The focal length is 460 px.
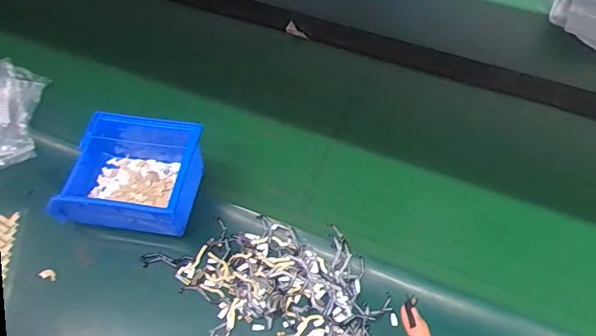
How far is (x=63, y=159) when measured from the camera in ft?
1.721

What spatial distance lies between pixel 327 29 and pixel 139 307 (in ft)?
1.488

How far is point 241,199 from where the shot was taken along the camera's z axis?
51.2 cm

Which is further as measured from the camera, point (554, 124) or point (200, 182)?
point (554, 124)

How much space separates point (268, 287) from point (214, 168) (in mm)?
155

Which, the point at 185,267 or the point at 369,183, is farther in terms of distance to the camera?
the point at 369,183

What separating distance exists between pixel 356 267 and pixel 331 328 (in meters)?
0.064

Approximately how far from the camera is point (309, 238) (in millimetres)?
481

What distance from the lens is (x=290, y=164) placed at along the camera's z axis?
0.543 m

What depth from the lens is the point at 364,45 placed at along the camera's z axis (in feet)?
2.256

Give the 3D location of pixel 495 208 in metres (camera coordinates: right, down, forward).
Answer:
(0.217, 0.044, 0.508)

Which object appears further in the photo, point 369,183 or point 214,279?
point 369,183

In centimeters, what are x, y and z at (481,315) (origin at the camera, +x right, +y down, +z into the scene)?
(17.4, 14.0, 43.8)

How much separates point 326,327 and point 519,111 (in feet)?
1.343

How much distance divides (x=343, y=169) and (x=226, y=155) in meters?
0.138

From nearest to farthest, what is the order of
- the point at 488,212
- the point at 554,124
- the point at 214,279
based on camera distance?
the point at 214,279, the point at 488,212, the point at 554,124

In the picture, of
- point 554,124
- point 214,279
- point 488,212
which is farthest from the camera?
point 554,124

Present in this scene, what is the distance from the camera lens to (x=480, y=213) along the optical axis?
19.96 inches

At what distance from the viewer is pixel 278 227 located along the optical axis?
19.02 inches

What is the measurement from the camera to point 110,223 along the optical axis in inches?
18.65

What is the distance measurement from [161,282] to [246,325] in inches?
3.84

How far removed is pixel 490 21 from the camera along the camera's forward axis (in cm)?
71.2

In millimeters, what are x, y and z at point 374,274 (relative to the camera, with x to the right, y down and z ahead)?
(76, 105, 457)
